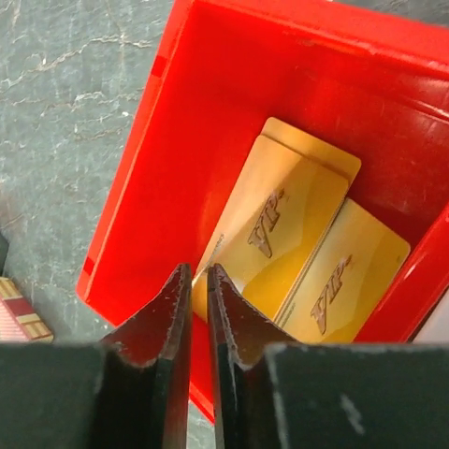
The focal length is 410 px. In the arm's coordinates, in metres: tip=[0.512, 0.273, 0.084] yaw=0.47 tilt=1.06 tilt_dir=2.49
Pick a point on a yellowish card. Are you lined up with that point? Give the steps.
Yellowish card: pixel (336, 294)
Going straight down, the gripper lands at: (275, 262)
Error right in the image ≈ 0.032 m
Error up in the image ≈ -0.012 m
Image right, in the arm's axes = (cos(yaw), sin(yaw)) = (cos(0.47), sin(0.47)) = (0.892, 0.453)
Image up, in the arm's axes = (-sin(yaw), cos(yaw)) = (-0.453, 0.892)
Move = error right × image right + error up × image up = 0.032 × (0.892, 0.453) + (-0.012) × (-0.453, 0.892) = (0.034, 0.004) m
New position = tip + move = (0.512, 0.273) + (0.034, 0.004) = (0.546, 0.277) m
Length of the move = √(0.034² + 0.004²) = 0.034 m
Lined up (within 0.02 m)? 0.034 ≥ 0.02, so no
